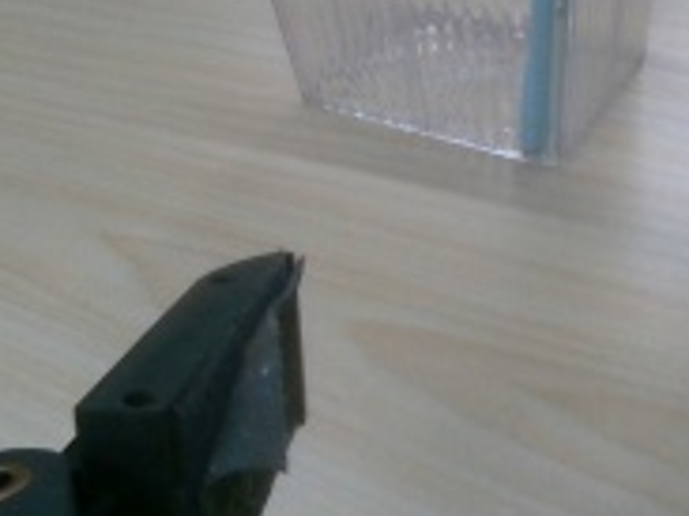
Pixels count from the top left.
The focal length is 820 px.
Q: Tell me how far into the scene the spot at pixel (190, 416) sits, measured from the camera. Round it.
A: 0.07m or so.
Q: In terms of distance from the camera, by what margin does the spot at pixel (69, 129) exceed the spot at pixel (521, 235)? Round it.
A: Around 0.08m deeper.
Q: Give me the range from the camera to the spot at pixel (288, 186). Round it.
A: 0.26m or so.
